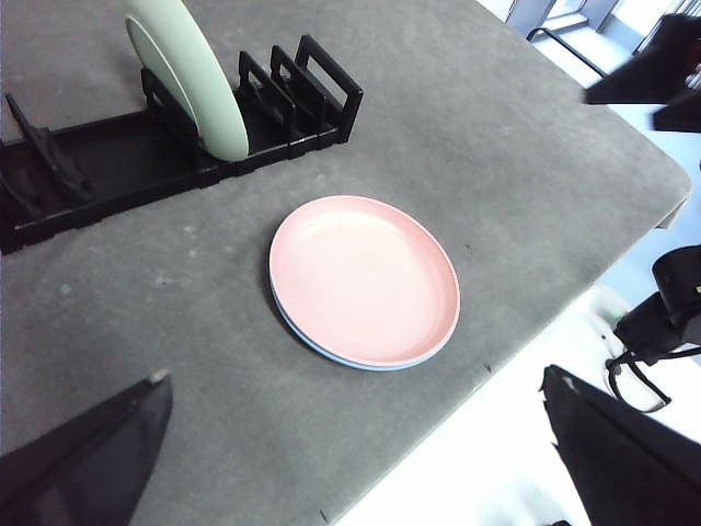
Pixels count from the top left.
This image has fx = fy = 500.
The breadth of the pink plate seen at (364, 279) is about 20.1 cm.
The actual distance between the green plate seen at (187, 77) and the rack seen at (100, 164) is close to 16.7 cm.
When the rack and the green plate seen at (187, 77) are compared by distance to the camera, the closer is the green plate.
